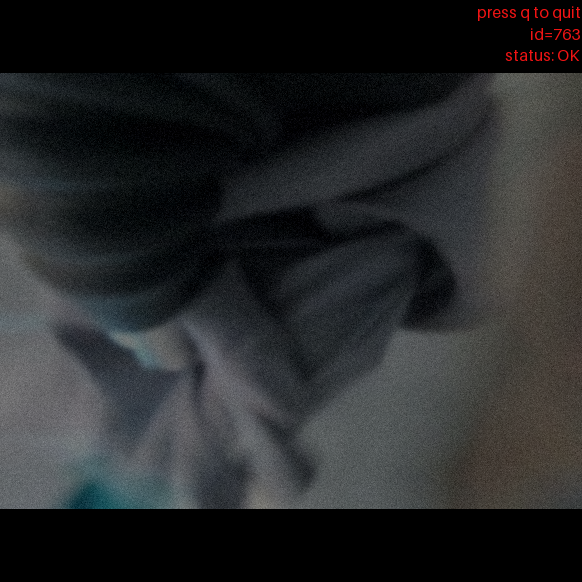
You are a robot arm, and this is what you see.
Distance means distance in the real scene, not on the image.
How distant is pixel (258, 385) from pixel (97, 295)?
59 mm.

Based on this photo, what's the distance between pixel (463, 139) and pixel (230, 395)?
102 mm.

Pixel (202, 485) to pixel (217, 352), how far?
70 mm.

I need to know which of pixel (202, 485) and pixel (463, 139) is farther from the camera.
Pixel (202, 485).

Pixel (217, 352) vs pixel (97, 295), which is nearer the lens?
Pixel (97, 295).

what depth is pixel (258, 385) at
101 mm.

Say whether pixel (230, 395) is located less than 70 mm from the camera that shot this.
No.

